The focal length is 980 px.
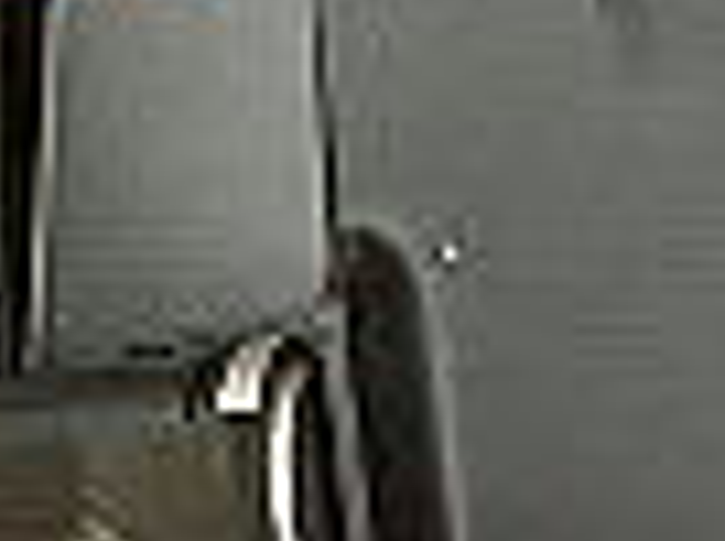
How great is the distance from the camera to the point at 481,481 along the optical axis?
40.5cm

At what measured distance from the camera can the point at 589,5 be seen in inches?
17.30

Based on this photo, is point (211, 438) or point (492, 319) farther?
point (492, 319)

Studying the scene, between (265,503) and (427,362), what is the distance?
107 millimetres

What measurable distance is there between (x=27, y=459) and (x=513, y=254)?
0.24 meters

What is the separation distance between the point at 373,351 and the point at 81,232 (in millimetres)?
207

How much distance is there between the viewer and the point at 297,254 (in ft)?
1.59

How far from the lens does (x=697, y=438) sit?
0.40 meters

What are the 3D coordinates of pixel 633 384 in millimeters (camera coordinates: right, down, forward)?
(107, 46, 404)

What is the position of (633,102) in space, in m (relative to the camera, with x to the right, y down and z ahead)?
(0.113, -0.071, 0.428)

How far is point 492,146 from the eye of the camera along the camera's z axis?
438 millimetres

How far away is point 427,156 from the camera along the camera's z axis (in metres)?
0.44

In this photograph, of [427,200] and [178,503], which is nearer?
[178,503]

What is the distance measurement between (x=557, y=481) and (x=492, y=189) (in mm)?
127

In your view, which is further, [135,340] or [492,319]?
[135,340]

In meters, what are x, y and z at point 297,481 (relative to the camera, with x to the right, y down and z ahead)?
(-0.024, 0.076, 0.351)

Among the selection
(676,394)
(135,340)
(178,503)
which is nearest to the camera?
(178,503)

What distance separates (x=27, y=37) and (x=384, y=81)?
0.24m

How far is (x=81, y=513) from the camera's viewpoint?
263 millimetres

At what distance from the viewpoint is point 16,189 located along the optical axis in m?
0.53

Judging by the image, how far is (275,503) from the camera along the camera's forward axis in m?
0.34

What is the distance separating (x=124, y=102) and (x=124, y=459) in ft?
1.02

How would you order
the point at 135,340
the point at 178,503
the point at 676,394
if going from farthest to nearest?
the point at 135,340, the point at 676,394, the point at 178,503
